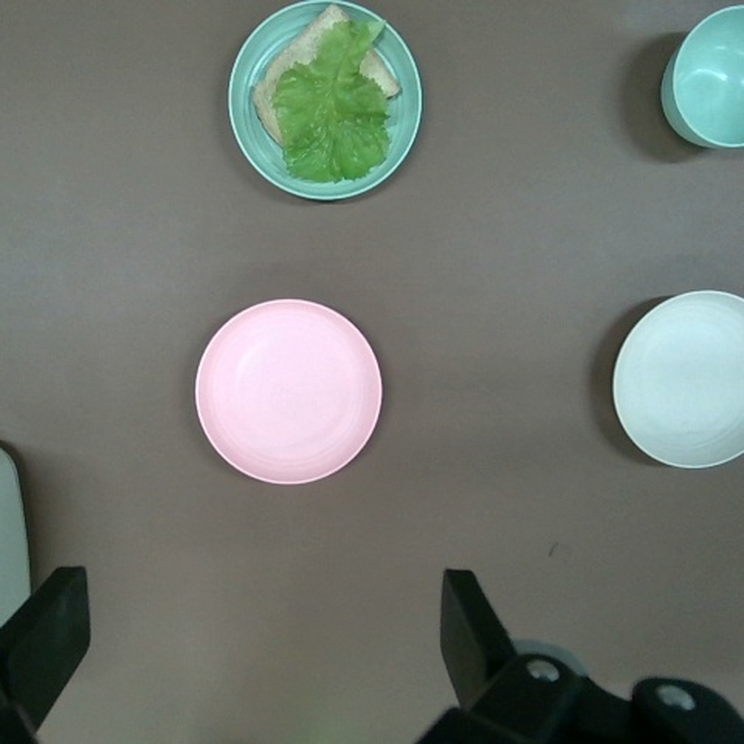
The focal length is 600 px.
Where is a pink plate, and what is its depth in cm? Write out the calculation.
Position in the image: (290, 392)
Edges: (196, 392), (382, 392)
Span in the image = 382 - 196 = 186 px
Actual span: about 19.9 cm
Depth = focal length * actual span / span in the image = 600 * 19.9 / 186 = 64.2 cm
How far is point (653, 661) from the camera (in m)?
0.714
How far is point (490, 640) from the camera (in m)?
0.116
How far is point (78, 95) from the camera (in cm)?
62.2
